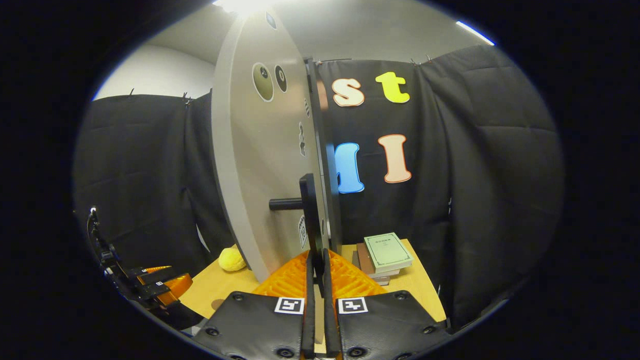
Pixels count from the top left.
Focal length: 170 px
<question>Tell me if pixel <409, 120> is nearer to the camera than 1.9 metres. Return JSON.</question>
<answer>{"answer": true}</answer>
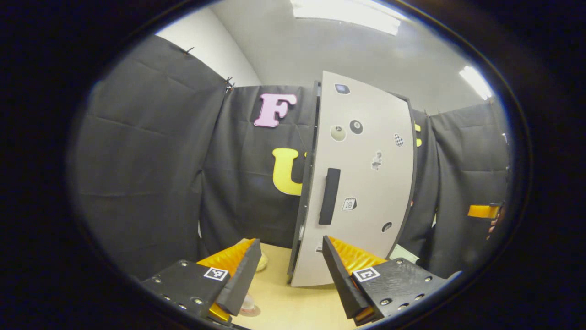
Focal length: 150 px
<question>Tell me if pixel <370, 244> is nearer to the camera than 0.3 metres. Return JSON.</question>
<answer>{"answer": false}</answer>
